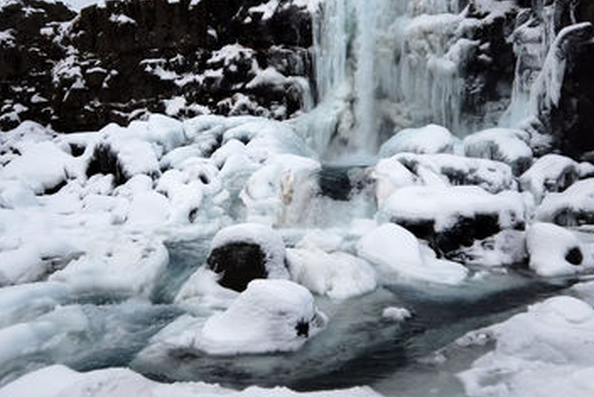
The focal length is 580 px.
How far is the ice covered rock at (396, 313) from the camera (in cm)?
706.2
